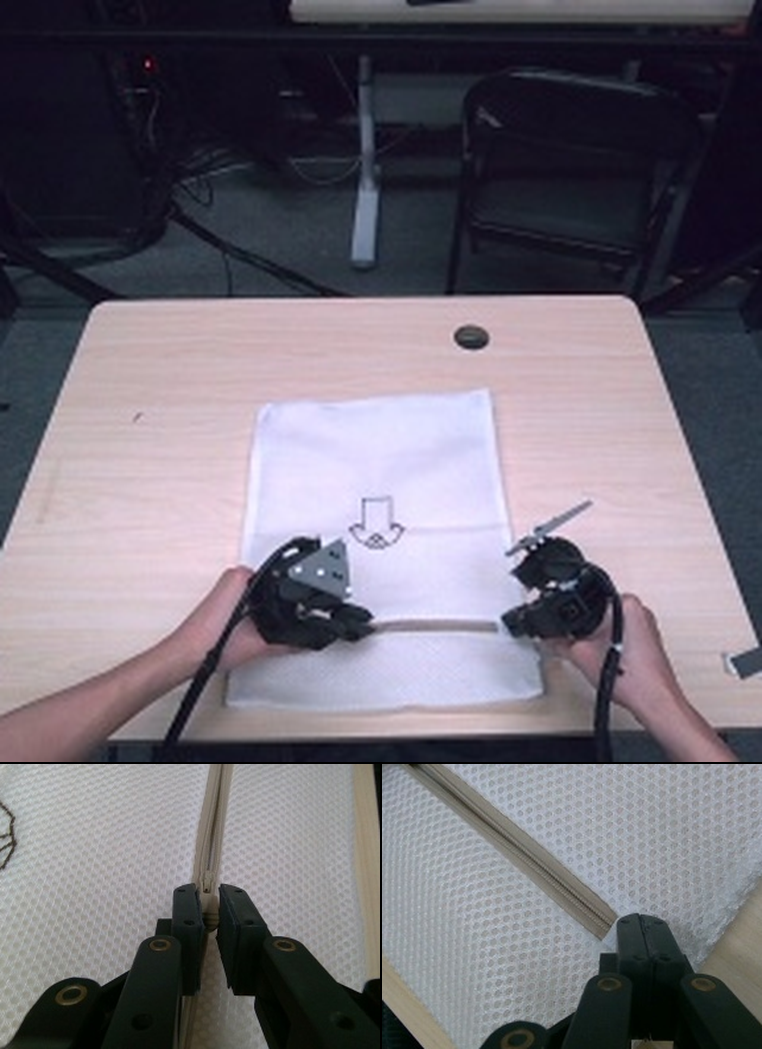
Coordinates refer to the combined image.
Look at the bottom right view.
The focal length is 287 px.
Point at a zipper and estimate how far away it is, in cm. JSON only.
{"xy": [521, 849], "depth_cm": 12.7}
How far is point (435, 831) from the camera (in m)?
0.137
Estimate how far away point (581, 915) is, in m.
0.119
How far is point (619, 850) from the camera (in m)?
0.118
